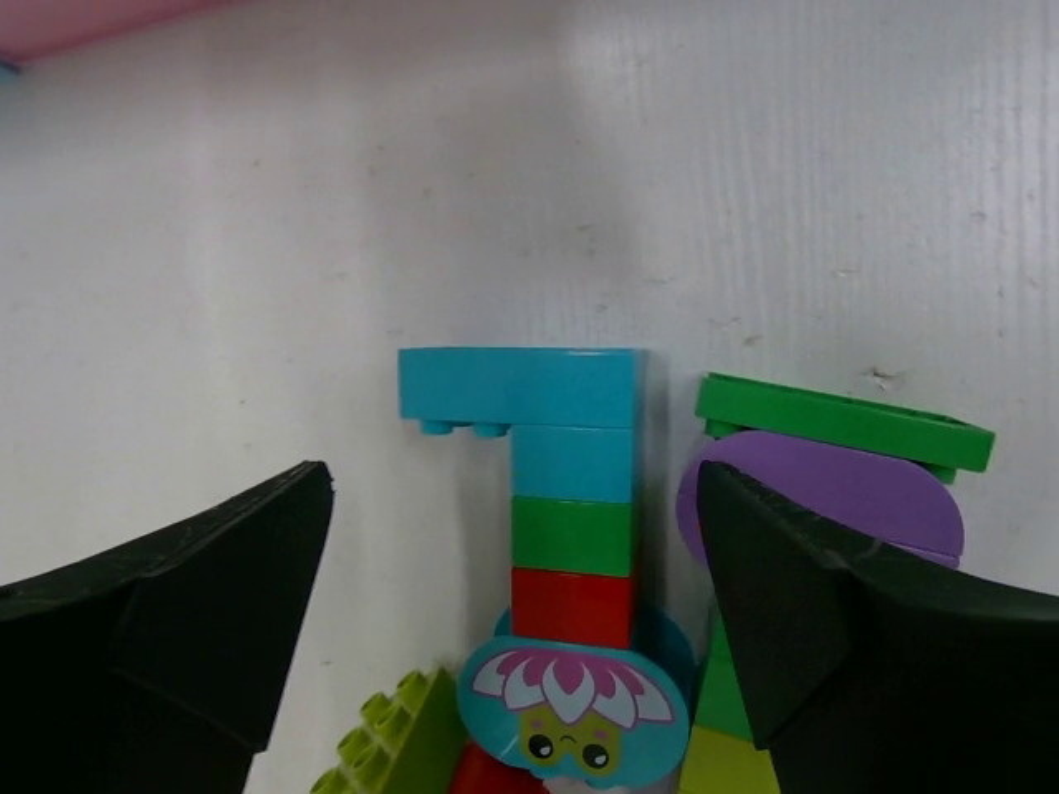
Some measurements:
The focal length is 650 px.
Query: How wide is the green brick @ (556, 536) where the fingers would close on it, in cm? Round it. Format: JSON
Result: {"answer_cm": 2}
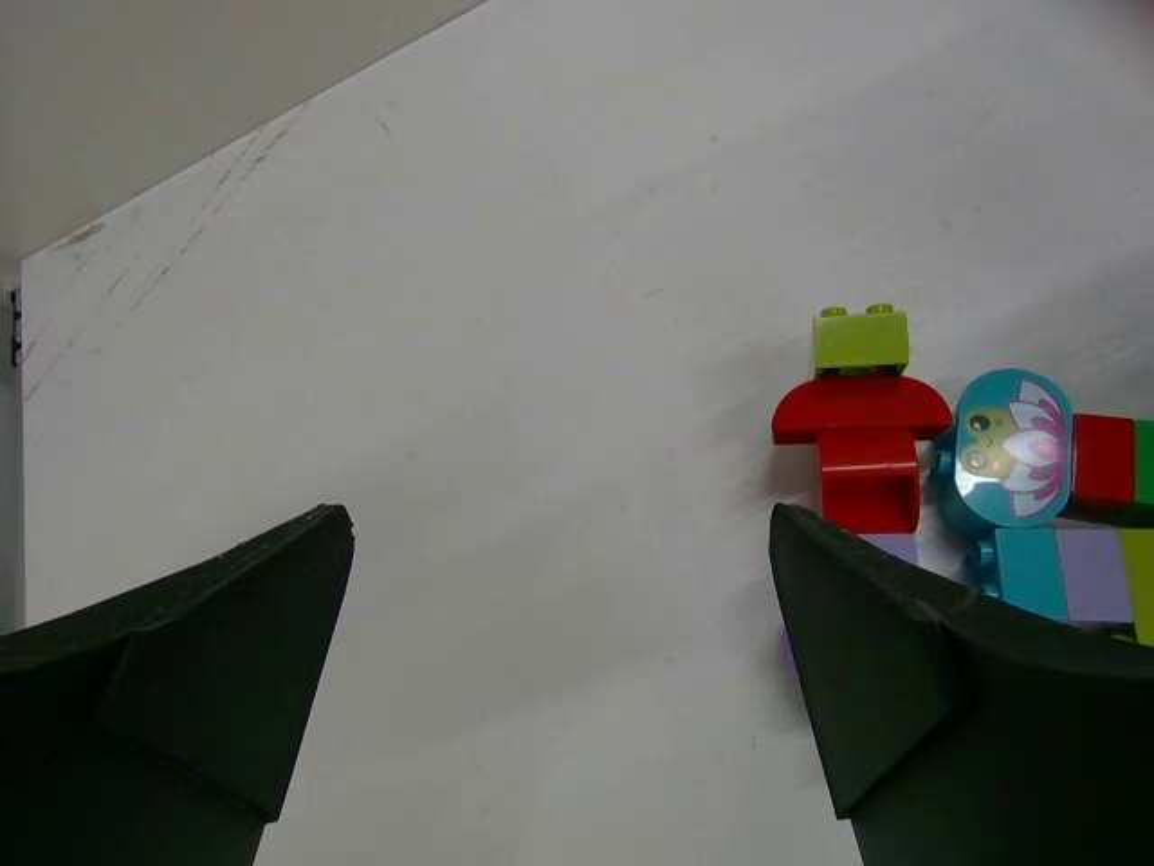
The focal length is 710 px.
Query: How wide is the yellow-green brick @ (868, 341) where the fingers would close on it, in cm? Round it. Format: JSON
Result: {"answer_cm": 2}
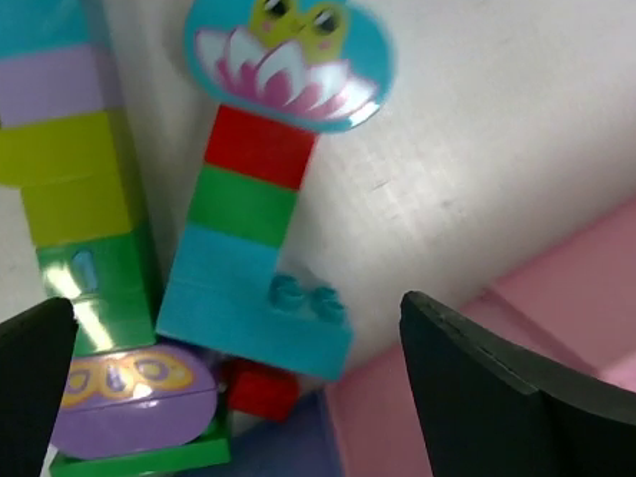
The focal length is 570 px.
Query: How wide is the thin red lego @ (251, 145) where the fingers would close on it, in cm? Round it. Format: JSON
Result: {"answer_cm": 2}
